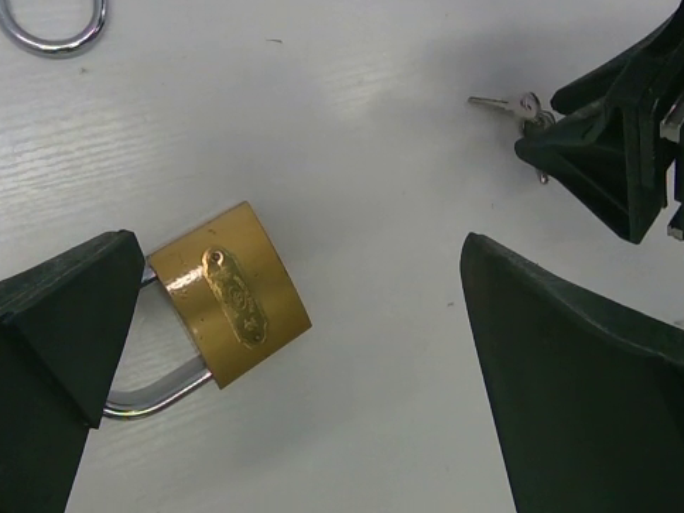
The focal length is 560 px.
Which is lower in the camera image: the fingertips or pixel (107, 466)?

Pixel (107, 466) is lower in the camera image.

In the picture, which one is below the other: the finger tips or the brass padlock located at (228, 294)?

In the picture, the brass padlock located at (228, 294) is below the finger tips.

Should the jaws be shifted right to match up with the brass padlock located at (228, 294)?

No

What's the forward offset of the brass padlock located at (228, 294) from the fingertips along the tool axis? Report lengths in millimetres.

That'd be 30 millimetres.

